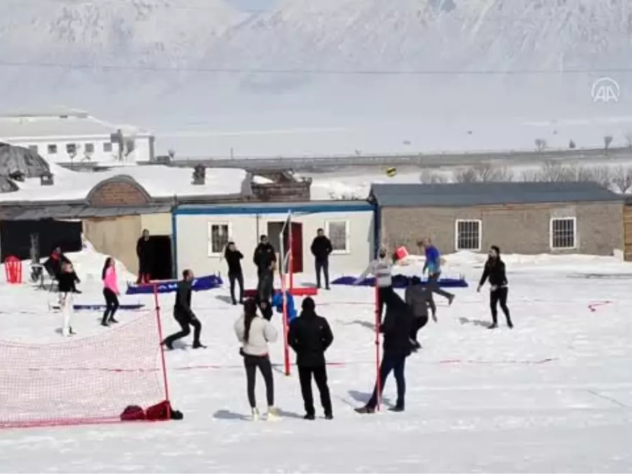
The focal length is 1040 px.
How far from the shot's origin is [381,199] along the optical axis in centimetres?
3143

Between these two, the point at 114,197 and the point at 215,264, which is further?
the point at 114,197

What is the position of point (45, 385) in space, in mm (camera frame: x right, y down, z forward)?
(-3825, 2109, 14681)

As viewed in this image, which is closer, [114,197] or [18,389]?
[18,389]

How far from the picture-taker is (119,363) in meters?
15.9

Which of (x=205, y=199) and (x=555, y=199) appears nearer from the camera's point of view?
(x=555, y=199)

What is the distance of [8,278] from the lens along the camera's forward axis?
2539 centimetres

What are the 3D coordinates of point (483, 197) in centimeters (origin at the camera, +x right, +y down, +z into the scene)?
(505, -118, 3139)

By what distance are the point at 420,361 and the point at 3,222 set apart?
17.7 m

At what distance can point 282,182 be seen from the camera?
72602 mm

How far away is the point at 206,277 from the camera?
25407 millimetres

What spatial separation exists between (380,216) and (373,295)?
8.84 metres

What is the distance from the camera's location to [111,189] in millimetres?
51692

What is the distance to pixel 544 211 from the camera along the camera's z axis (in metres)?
30.8

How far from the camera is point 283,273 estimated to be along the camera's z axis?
653 inches

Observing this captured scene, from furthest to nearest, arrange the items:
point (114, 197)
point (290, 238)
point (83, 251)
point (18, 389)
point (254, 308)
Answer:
point (114, 197) > point (83, 251) > point (290, 238) > point (18, 389) > point (254, 308)

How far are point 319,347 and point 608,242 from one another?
21.2 metres

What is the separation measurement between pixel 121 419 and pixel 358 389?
3.47 metres

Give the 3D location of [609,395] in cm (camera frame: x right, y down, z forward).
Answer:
(388, 208, 1376)

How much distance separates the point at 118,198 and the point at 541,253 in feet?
86.1

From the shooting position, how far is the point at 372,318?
770 inches

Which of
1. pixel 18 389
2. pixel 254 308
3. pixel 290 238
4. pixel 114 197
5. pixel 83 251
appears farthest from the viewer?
pixel 114 197

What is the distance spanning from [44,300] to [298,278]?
650 cm
